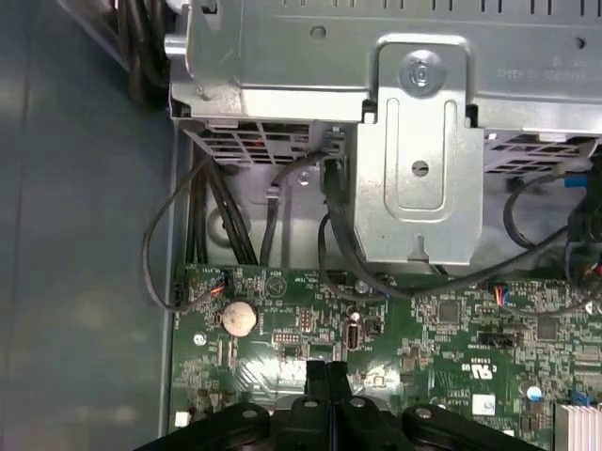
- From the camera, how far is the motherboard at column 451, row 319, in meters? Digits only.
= 0.219
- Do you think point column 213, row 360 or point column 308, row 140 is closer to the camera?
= point column 308, row 140
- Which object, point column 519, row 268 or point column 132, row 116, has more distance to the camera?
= point column 519, row 268
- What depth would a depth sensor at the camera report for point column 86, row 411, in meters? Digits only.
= 0.134
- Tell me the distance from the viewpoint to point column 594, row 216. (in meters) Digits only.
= 0.163
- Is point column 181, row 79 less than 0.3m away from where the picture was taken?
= yes
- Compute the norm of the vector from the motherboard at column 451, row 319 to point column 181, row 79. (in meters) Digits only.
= 0.191
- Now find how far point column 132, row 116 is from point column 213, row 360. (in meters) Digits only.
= 0.141
